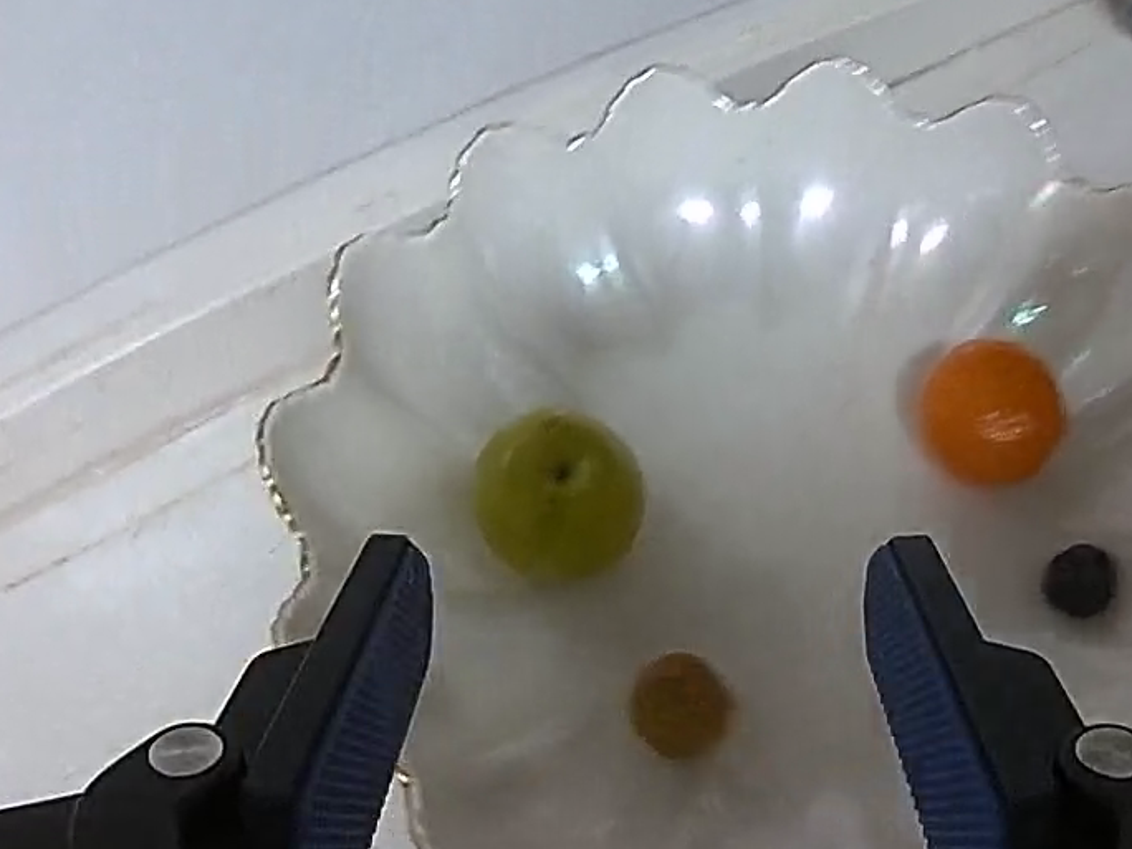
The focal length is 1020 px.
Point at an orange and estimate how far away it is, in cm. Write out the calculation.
Pixel: (985, 411)
Opposite edges: (992, 340), (992, 485)
Size in the image = 485 - 340 = 145 px
Physical size ≈ 4.3 cm
Distance = focal length * physical size / size in the image = 1020 * 4.3 / 145 = 30.2 cm
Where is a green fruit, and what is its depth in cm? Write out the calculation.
Pixel: (553, 477)
Opposite edges: (559, 412), (559, 581)
Size in the image = 581 - 412 = 169 px
Physical size ≈ 4.6 cm
Distance = focal length * physical size / size in the image = 1020 * 4.6 / 169 = 27.8 cm
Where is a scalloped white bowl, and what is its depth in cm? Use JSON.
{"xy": [727, 283], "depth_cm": 34.8}
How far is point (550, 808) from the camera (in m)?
0.22
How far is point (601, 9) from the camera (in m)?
0.35
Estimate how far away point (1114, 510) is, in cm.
28.1
